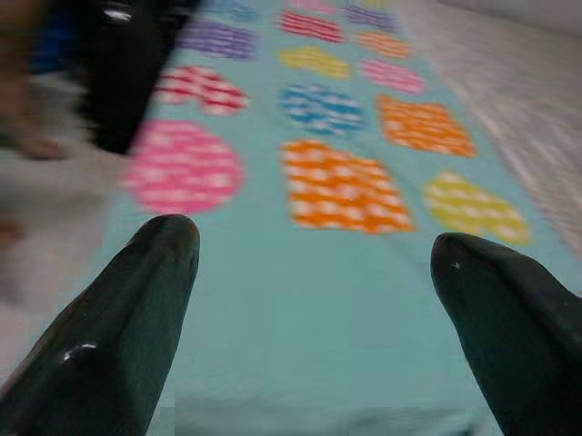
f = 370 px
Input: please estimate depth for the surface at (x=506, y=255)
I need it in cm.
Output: 8 cm
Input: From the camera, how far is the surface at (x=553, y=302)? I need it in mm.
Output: 64 mm
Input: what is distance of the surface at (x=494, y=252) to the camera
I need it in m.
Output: 0.08 m
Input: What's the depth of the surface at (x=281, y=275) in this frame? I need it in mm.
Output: 296 mm
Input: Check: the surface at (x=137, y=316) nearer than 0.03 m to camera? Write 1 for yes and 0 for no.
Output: 0
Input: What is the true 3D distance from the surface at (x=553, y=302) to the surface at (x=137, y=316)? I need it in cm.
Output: 7 cm
